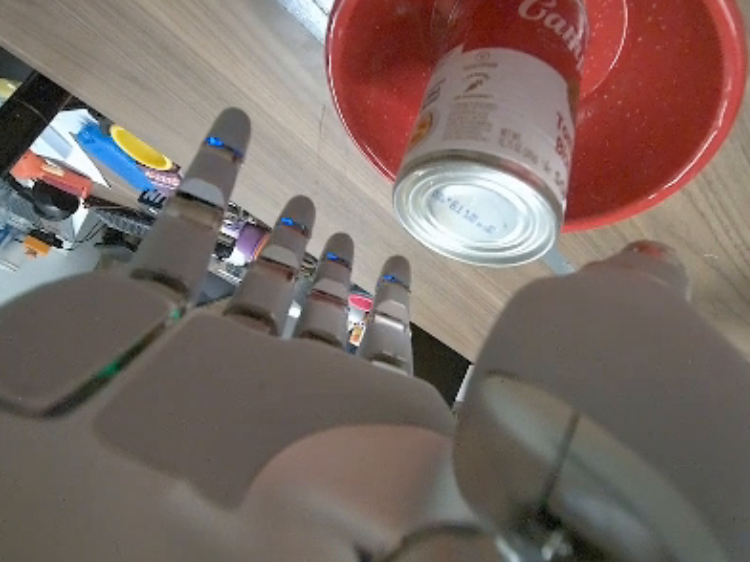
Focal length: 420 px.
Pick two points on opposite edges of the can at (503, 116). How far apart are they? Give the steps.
Actual size ≈ 5.5 cm
Edges: (422, 105), (575, 126)
Size in the image = √((575 − 422)² + (126 − 105)²) = 154 px
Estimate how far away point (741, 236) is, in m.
0.27
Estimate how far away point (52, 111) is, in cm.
41.1
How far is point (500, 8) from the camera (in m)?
0.16
